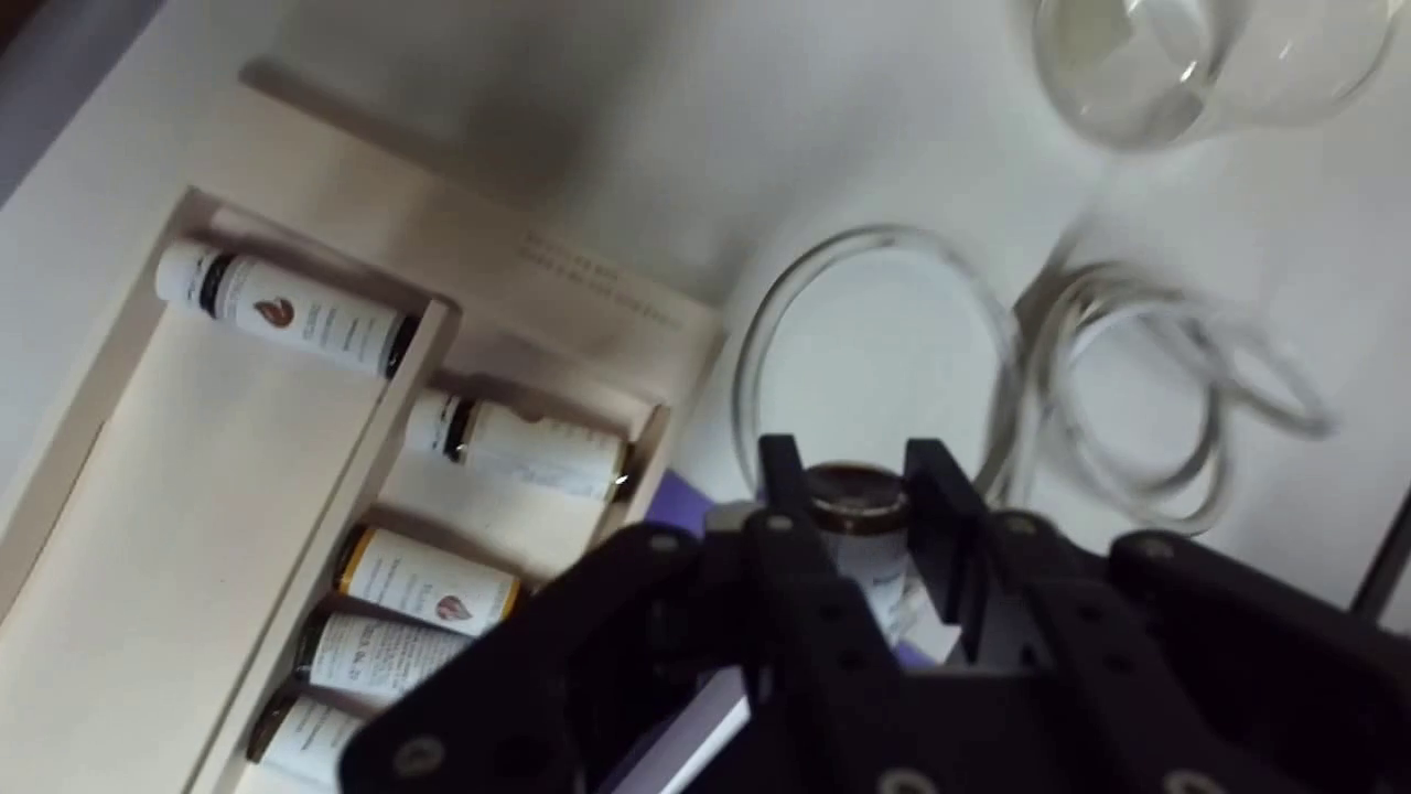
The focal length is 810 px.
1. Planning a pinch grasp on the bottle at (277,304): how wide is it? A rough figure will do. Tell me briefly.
The bottle at (277,304): about 2 cm.
